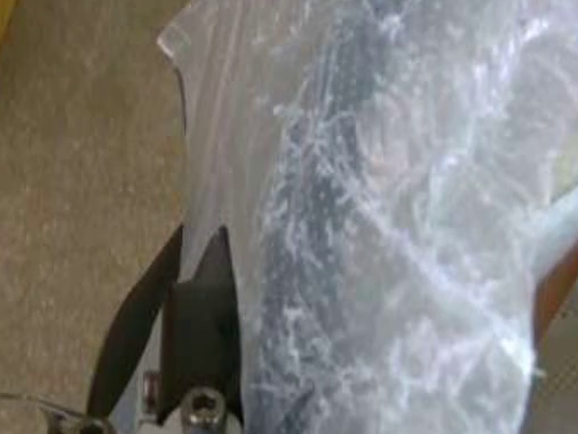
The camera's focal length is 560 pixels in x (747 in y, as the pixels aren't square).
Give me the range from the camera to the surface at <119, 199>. 472 millimetres
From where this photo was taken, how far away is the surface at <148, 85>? 546 millimetres
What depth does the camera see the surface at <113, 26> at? 559 millimetres
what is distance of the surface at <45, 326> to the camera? 389 millimetres
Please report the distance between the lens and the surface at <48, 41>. 508 millimetres
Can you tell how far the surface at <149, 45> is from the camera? 572 millimetres
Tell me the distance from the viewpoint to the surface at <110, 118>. 506 millimetres
